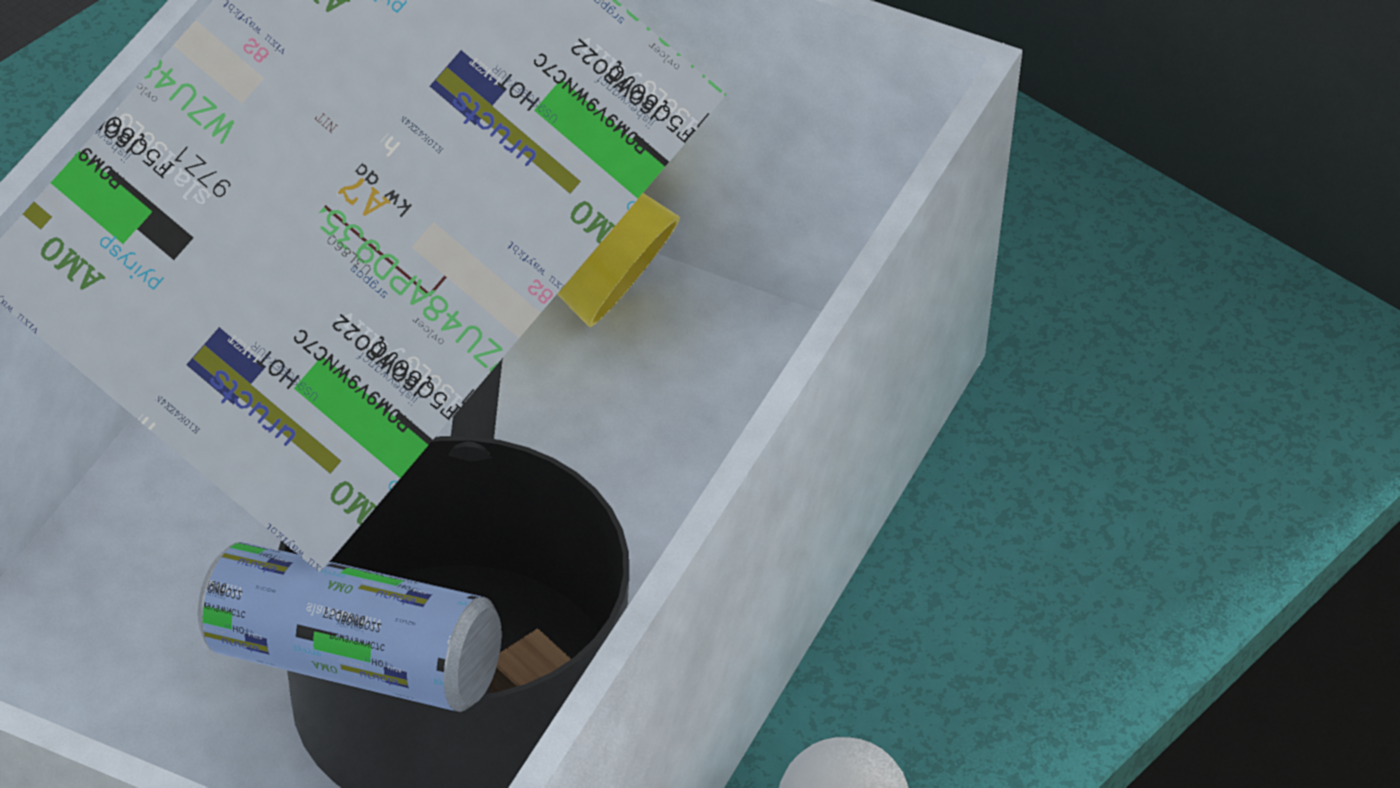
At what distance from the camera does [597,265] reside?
1925 mm

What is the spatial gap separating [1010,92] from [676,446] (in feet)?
0.869

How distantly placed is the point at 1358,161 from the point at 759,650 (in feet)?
1.560

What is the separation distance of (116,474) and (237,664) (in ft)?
0.485

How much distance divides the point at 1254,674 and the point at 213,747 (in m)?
0.781

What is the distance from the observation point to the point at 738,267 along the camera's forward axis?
6.562 ft

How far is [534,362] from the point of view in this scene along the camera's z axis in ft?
6.432

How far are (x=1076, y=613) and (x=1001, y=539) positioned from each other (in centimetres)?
6.1

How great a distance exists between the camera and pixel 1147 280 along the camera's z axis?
2023 mm

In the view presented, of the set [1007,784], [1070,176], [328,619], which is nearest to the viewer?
[328,619]

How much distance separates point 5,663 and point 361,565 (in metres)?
0.184

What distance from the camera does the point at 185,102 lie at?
1.670 m

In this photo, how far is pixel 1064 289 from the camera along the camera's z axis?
2.016 metres

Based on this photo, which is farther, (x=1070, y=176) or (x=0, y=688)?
(x=1070, y=176)

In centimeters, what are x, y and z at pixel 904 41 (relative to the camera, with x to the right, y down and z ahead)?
(10.4, -17.9, 183.4)

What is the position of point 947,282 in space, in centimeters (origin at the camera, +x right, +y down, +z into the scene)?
(12.6, -5.7, 184.0)

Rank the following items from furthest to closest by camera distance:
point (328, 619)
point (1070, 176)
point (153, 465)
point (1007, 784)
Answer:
point (1070, 176)
point (153, 465)
point (1007, 784)
point (328, 619)

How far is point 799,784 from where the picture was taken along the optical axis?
1.701m

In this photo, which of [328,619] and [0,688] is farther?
[0,688]

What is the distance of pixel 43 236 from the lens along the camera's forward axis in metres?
1.653

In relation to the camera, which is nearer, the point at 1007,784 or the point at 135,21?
the point at 1007,784

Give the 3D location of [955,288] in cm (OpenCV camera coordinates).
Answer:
(13.2, -5.4, 186.1)

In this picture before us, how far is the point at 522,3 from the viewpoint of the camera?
1.699 metres
